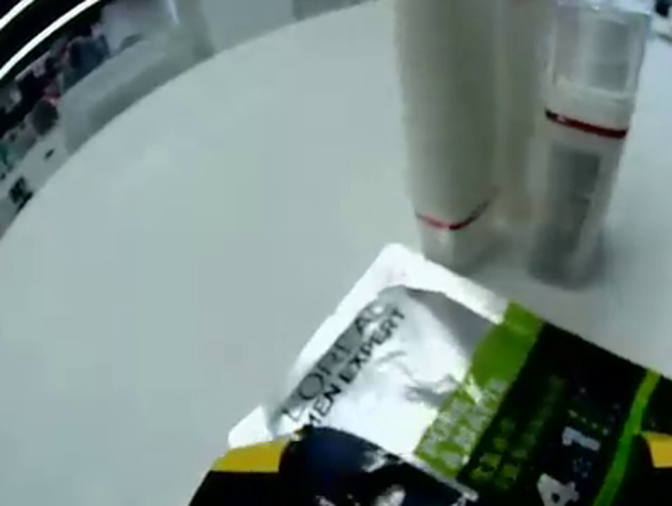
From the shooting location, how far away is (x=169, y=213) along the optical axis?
279mm

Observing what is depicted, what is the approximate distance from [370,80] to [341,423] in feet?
1.153

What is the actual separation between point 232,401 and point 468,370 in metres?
0.104

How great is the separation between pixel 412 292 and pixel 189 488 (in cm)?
13.7

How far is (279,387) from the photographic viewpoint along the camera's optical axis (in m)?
0.146

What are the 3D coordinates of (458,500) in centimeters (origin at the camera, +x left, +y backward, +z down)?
(-3.5, -9.4, 8.1)

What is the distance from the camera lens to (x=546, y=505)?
8.2cm

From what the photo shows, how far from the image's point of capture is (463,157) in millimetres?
124

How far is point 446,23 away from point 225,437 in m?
0.173

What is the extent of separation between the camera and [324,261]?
0.189 m

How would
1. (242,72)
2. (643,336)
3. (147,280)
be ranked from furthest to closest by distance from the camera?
1. (242,72)
2. (147,280)
3. (643,336)

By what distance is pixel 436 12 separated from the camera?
8.9 cm

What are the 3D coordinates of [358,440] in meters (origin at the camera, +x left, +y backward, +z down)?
(-0.005, -0.119, 0.067)

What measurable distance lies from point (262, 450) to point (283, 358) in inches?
2.30

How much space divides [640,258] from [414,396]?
0.448 ft

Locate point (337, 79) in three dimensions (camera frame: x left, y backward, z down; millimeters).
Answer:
(11, -396, -203)

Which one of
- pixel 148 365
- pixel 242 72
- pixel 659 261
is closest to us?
pixel 659 261

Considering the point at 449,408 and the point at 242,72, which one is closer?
the point at 449,408

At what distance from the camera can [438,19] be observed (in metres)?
0.090

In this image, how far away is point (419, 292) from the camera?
159 millimetres

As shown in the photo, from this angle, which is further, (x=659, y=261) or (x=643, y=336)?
(x=659, y=261)

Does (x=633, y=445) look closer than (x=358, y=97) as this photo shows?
Yes

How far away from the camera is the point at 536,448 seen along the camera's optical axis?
95 mm
